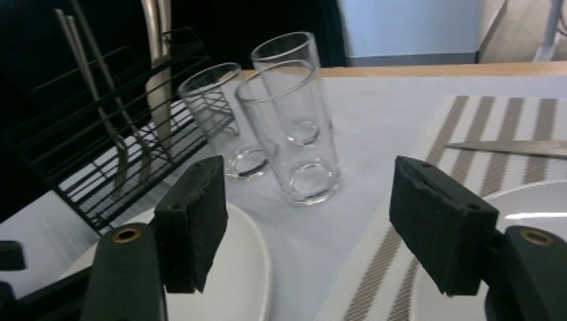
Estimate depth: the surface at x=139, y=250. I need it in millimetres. 62
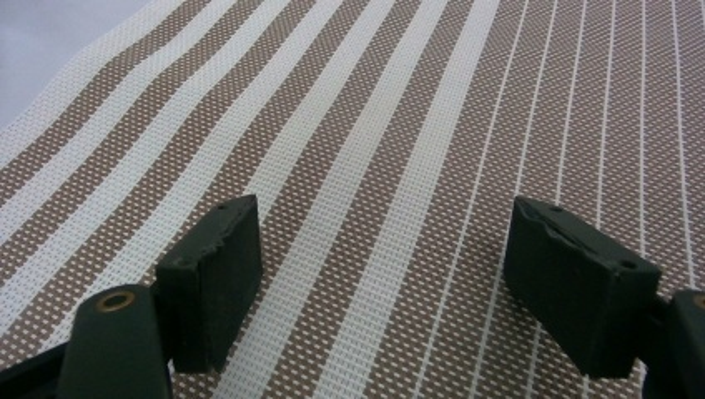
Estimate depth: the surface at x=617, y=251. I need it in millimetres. 65
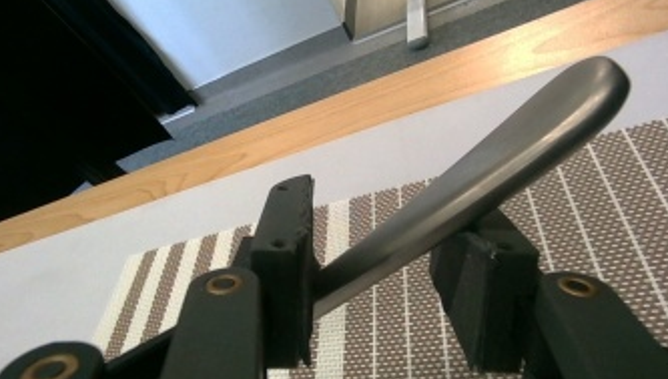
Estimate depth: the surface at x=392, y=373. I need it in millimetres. 146
